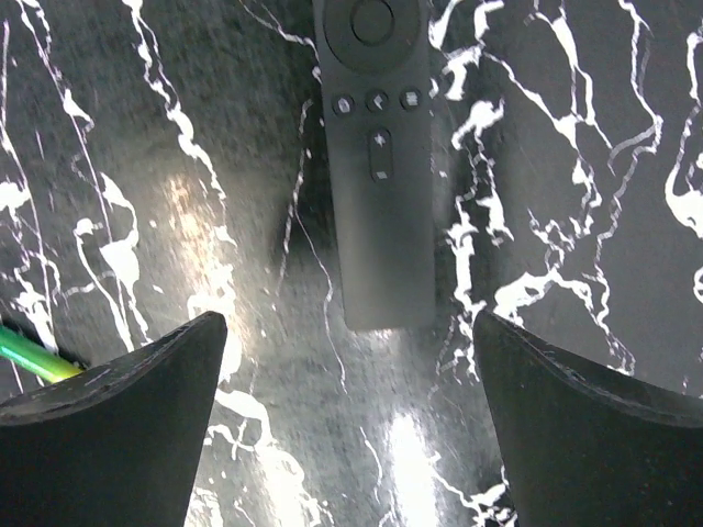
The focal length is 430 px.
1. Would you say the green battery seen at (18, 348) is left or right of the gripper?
Left
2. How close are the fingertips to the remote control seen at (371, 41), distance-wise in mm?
96 mm
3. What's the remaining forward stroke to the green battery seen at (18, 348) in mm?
13 mm
